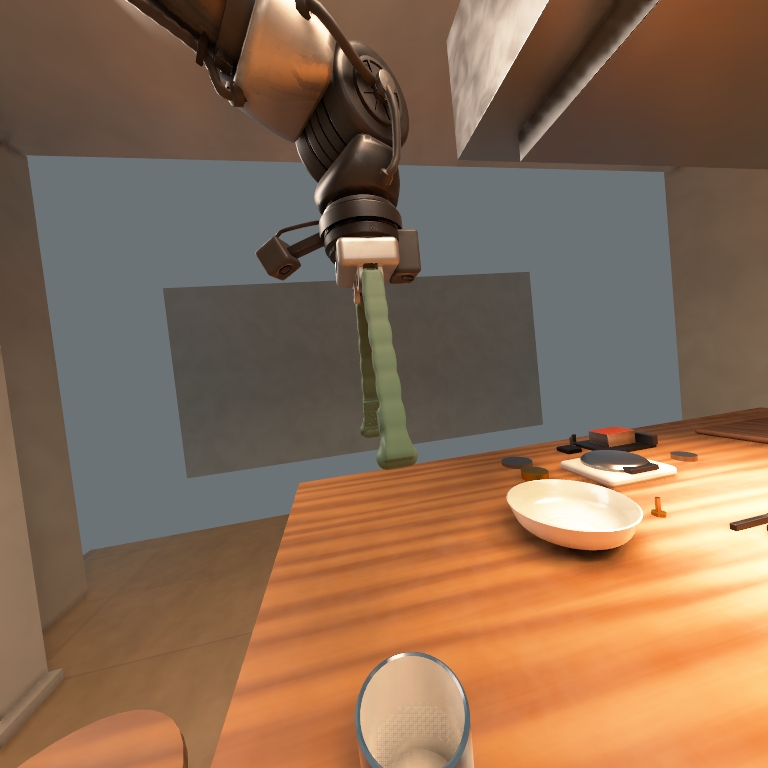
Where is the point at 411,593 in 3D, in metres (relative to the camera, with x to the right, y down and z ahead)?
(0.045, 0.342, 0.471)

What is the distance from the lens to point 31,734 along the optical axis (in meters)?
1.17

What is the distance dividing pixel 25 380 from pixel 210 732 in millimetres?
2142

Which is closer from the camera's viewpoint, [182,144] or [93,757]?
[93,757]

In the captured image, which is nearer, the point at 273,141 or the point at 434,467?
the point at 434,467

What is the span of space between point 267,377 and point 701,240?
541.1cm

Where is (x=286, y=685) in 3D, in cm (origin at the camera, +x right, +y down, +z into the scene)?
(-11.7, 36.3, 34.8)

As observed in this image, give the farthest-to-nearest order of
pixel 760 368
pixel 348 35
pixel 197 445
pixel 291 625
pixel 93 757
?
pixel 197 445 > pixel 760 368 > pixel 348 35 > pixel 93 757 > pixel 291 625

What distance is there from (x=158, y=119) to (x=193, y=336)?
3.38 metres

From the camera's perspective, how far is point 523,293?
220.22 inches

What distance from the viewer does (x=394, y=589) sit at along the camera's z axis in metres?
0.48

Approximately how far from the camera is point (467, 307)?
538.9 cm

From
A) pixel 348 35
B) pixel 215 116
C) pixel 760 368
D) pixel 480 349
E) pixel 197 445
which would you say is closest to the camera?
pixel 348 35

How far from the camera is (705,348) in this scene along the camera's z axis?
2.69 metres

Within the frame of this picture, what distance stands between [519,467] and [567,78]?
937mm

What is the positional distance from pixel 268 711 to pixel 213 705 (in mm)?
1445

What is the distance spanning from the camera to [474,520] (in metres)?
0.67

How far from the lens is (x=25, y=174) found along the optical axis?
190.3cm

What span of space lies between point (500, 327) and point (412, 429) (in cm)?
257.4

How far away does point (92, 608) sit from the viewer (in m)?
1.86

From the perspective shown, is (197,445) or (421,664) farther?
(197,445)

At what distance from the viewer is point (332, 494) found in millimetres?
916

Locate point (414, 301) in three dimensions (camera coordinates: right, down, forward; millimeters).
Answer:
(550, -1487, 5205)
